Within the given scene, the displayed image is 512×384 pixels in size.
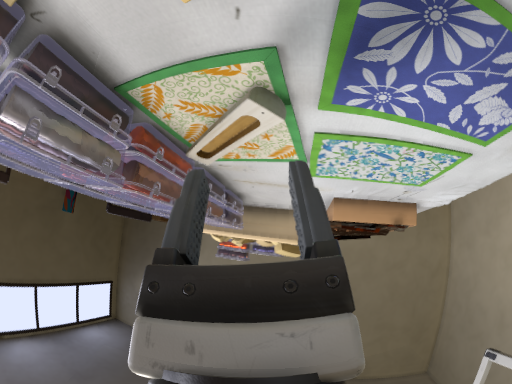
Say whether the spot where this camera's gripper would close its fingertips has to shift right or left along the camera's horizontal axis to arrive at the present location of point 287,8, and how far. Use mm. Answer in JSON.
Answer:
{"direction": "right", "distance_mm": 24}

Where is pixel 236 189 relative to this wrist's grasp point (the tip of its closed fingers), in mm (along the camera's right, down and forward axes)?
(-48, 3, 481)

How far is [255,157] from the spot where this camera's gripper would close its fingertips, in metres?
0.23

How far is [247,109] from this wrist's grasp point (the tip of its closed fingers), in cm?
8.5

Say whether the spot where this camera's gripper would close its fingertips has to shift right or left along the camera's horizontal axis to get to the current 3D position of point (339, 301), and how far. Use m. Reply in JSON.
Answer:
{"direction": "right", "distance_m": 0.029}

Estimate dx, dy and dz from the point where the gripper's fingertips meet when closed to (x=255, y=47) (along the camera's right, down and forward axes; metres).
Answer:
(0.005, -0.096, 0.012)

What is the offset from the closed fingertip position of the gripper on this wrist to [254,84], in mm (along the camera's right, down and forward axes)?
(4, -85, 53)

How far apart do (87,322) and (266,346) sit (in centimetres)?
401.5

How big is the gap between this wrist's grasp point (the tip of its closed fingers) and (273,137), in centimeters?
16.4

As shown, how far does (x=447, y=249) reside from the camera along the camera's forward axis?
2.24 m

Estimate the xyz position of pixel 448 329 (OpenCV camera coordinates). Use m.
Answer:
(2.495, 1.782, 1.769)

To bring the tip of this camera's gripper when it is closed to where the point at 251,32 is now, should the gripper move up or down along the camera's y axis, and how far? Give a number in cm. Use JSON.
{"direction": "up", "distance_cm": 9.9}

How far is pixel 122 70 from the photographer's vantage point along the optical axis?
0.17 metres

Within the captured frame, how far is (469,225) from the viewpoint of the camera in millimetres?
1868

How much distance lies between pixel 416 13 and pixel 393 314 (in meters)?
3.20

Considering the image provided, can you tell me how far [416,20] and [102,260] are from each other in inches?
156.56

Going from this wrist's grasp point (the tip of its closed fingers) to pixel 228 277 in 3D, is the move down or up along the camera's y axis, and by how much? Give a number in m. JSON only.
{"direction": "down", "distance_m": 0.036}

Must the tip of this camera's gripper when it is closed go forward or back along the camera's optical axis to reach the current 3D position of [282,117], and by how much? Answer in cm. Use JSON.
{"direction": "forward", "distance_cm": 6.1}

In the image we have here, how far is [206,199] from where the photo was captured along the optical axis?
4.98 inches

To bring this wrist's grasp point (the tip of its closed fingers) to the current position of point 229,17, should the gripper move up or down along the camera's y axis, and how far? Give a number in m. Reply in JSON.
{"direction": "up", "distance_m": 0.104}
